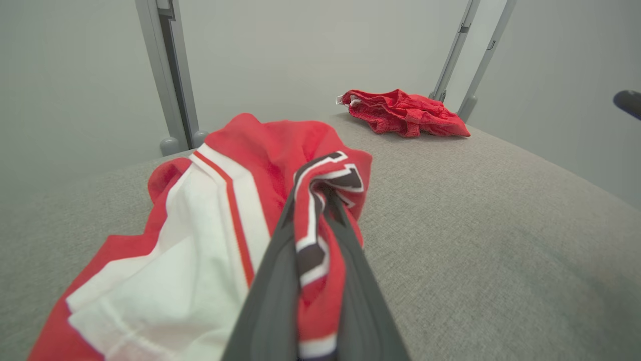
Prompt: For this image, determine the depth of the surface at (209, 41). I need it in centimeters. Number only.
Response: 46

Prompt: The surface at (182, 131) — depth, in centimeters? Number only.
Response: 53

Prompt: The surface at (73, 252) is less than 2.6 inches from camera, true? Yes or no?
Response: no

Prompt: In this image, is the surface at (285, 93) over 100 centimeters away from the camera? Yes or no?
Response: no

